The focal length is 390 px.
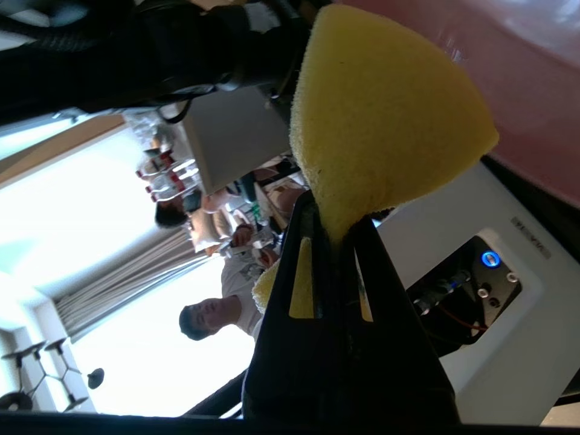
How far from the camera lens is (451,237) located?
30.0 centimetres

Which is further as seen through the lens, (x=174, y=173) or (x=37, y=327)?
(x=37, y=327)

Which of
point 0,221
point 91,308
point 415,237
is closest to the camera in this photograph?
point 415,237

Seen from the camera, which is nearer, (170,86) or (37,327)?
(170,86)

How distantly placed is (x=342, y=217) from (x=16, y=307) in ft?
15.523

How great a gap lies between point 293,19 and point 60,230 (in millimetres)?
4041

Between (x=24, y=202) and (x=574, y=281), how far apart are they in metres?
4.025

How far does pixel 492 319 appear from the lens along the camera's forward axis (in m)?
0.389

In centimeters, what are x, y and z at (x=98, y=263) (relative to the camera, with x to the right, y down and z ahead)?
(-213.6, 50.7, 431.1)

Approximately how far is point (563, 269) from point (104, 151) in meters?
3.808

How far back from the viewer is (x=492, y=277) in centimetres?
37.9

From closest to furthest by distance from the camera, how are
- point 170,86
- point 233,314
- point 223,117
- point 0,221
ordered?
1. point 170,86
2. point 223,117
3. point 233,314
4. point 0,221

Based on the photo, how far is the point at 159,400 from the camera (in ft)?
11.712

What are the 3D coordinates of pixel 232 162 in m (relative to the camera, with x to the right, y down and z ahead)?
(-0.249, -0.241, 1.693)

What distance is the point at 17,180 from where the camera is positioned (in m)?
3.249

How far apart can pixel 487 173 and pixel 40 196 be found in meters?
3.938

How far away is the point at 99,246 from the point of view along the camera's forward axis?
4170 mm

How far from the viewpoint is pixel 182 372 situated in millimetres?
3699

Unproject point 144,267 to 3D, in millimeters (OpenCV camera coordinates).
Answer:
(-1670, 576, 4437)

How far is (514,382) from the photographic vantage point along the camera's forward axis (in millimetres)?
235

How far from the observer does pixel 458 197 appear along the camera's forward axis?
1.060 ft

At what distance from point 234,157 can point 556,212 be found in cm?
144.3
